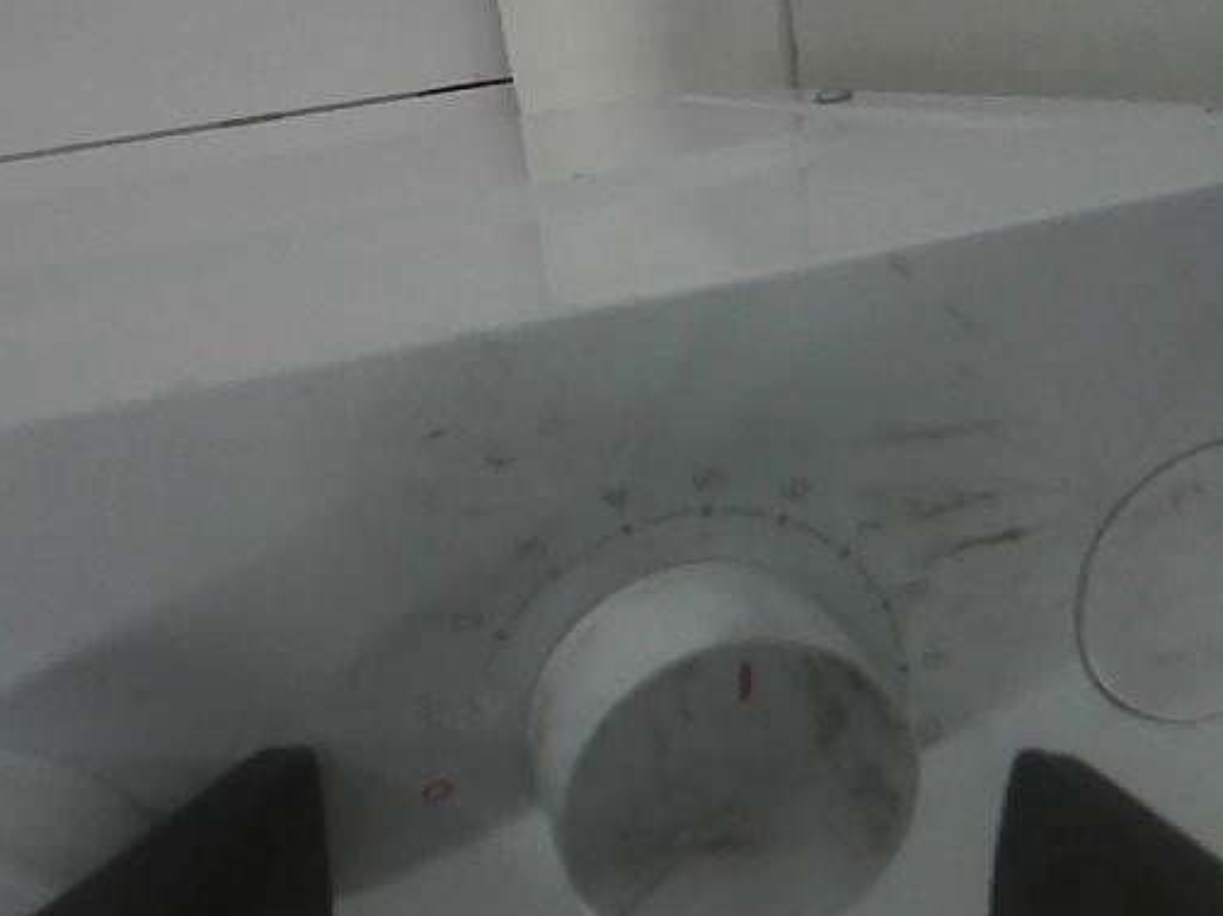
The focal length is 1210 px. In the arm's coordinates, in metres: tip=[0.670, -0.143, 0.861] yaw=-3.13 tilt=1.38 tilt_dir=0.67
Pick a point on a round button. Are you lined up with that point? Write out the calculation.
Round button: at (1212, 585)
Spot straight below the gripper: (776, 813)
Gap right in the image ≈ -0.014 m, ignoring height (the point only appears right of the landing spot because of the viewpoint)
Gap up in the image ≈ -0.003 m
Image right, in the arm's axes = (cos(yaw), sin(yaw)) = (cos(-3.13), sin(-3.13)) = (-1.000, -0.012)
Image up, in the arm's axes = (-sin(yaw), cos(yaw)) = (0.012, -1.000)
Move = gap right * image right + gap up * image up = -0.014 * (-1.000, -0.012) + (-0.003) * (0.012, -1.000) = (0.014, 0.003) m
Target = tip + move = (0.670, -0.143) + (0.014, 0.003) = (0.684, -0.140) m
Length of the move = sqrt(0.014^2 + 0.003^2) = 0.014 m
Lined up (within 0.02 m)? 0.014 < 0.02, so yes
